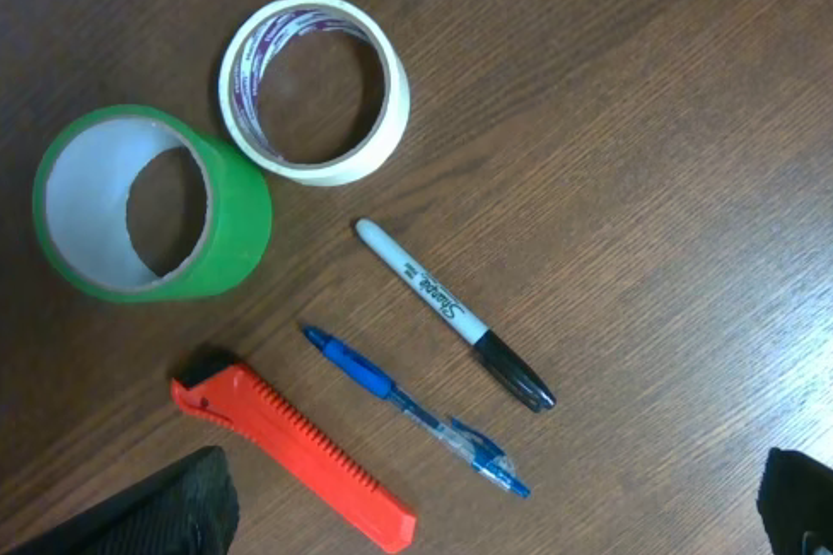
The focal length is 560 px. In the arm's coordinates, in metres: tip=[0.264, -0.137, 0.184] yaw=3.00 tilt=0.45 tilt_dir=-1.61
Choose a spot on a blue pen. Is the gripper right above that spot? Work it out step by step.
Blue pen: pixel (478, 451)
Spot straight below the gripper: (520, 347)
Error right in the image ≈ -0.022 m
Error up in the image ≈ -0.054 m
Image right, in the arm's axes = (cos(yaw), sin(yaw)) = (cos(3.00), sin(3.00)) = (-0.990, 0.141)
Image up, in the arm's axes = (-sin(yaw), cos(yaw)) = (-0.141, -0.990)
Move = error right · image right + error up · image up = -0.022 · (-0.990, 0.141) + (-0.054) · (-0.141, -0.990) = (0.029, 0.050) m
Goal = tip + move = (0.264, -0.137) + (0.029, 0.050) = (0.293, -0.087) m
Distance to move = √(0.029² + 0.050²) = 0.058 m
Lined up (within 0.02 m)? 0.058 ≥ 0.02, so no
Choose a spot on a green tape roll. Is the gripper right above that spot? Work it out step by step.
Green tape roll: pixel (99, 154)
Spot straight below the gripper: (520, 347)
Error right in the image ≈ -0.204 m
Error up in the image ≈ 0.094 m
Image right, in the arm's axes = (cos(yaw), sin(yaw)) = (cos(3.00), sin(3.00)) = (-0.990, 0.141)
Image up, in the arm's axes = (-sin(yaw), cos(yaw)) = (-0.141, -0.990)
Move = error right · image right + error up · image up = -0.204 · (-0.990, 0.141) + 0.094 · (-0.141, -0.990) = (0.189, -0.122) m
Goal = tip + move = (0.264, -0.137) + (0.189, -0.122) = (0.453, -0.259) m
Distance to move = √(0.189² + (-0.122)²) = 0.225 m
Lined up (within 0.02 m)? 0.225 ≥ 0.02, so no
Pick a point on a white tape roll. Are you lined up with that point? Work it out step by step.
White tape roll: pixel (296, 16)
Spot straight below the gripper: (520, 347)
Error right in the image ≈ -0.115 m
Error up in the image ≈ 0.166 m
Image right, in the arm's axes = (cos(yaw), sin(yaw)) = (cos(3.00), sin(3.00)) = (-0.990, 0.141)
Image up, in the arm's axes = (-sin(yaw), cos(yaw)) = (-0.141, -0.990)
Move = error right · image right + error up · image up = -0.115 · (-0.990, 0.141) + 0.166 · (-0.141, -0.990) = (0.090, -0.181) m
Goal = tip + move = (0.264, -0.137) + (0.090, -0.181) = (0.354, -0.318) m
Distance to move = √(0.090² + (-0.181)²) = 0.202 m
Lined up (within 0.02 m)? 0.202 ≥ 0.02, so no
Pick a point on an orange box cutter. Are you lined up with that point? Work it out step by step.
Orange box cutter: pixel (221, 393)
Spot straight below the gripper: (520, 347)
Error right in the image ≈ -0.153 m
Error up in the image ≈ -0.025 m
Image right, in the arm's axes = (cos(yaw), sin(yaw)) = (cos(3.00), sin(3.00)) = (-0.990, 0.141)
Image up, in the arm's axes = (-sin(yaw), cos(yaw)) = (-0.141, -0.990)
Move = error right · image right + error up · image up = -0.153 · (-0.990, 0.141) + (-0.025) · (-0.141, -0.990) = (0.155, 0.003) m
Goal = tip + move = (0.264, -0.137) + (0.155, 0.003) = (0.419, -0.134) m
Distance to move = √(0.155² + 0.003²) = 0.155 m
Lined up (within 0.02 m)? 0.155 ≥ 0.02, so no
